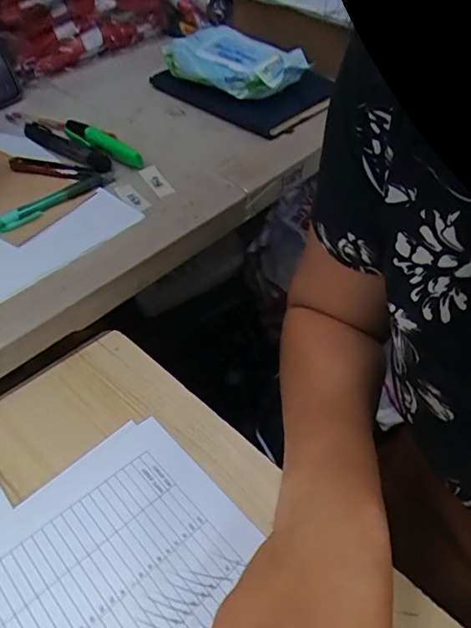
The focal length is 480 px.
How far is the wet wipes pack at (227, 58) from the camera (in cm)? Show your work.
Opposite edges: (166, 43), (295, 83)
True span parallel to the image plane ≈ 16.7 cm
Span in the image = √((295 - 166)² + (83 - 43)²) = 135 px
Depth = focal length × true span / span in the image = 480 × 16.7 / 135 = 59.4 cm
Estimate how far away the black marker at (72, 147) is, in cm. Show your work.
Opposite edges: (24, 129), (111, 168)
True span parallel to the image plane ≈ 10.8 cm
Span in the image = √((111 - 24)² + (168 - 129)²) = 95 px
Depth = focal length × true span / span in the image = 480 × 10.8 / 95 = 54.6 cm
